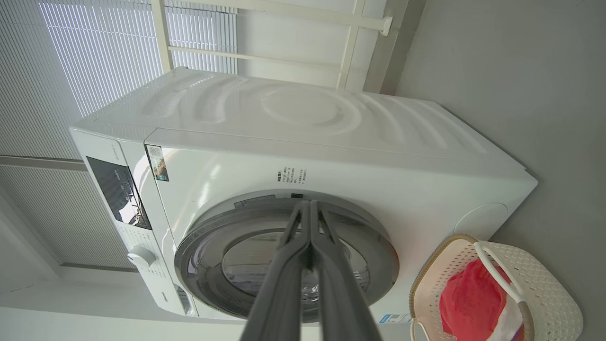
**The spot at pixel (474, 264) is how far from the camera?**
Somewhere near 384 mm.

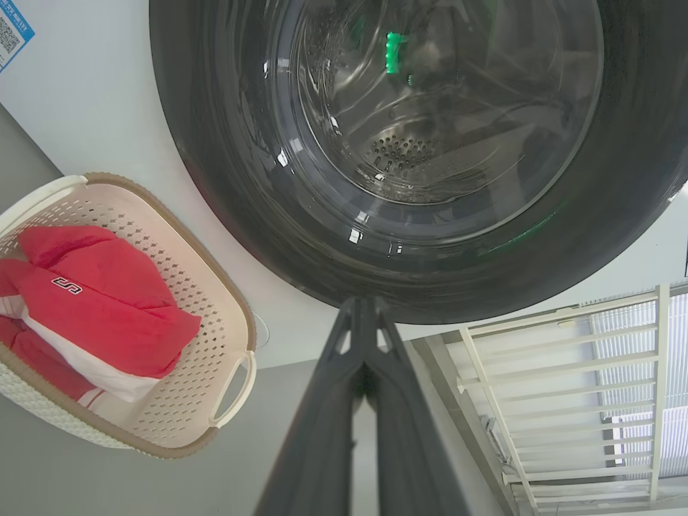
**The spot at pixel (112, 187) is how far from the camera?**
Somewhere near 391 mm.

